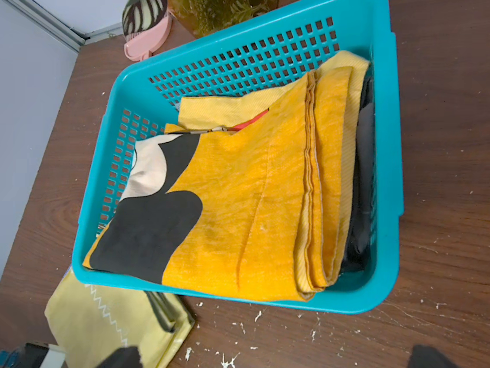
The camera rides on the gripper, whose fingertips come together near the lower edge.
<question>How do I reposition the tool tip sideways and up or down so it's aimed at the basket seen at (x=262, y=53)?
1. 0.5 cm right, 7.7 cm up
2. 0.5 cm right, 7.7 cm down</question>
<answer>1. 0.5 cm right, 7.7 cm up</answer>
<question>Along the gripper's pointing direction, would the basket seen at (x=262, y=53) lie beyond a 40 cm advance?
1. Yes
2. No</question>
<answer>2. No</answer>
